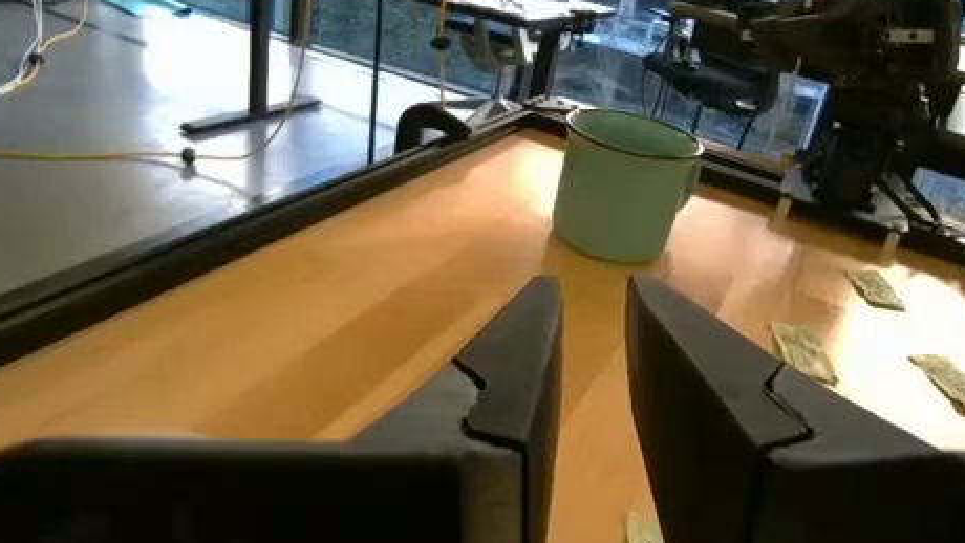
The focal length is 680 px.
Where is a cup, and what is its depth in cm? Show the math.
Pixel: (630, 158)
Edges: (560, 177), (688, 197)
Size in pixels = √((688 - 560)² + (197 - 177)²) = 130 px
Real size ≈ 10.4 cm
Depth = focal length · real size / size in pixels = 680 · 10.4 / 130 = 54.4 cm
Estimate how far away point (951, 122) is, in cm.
93.6
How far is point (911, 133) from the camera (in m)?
0.65
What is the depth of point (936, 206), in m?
0.72
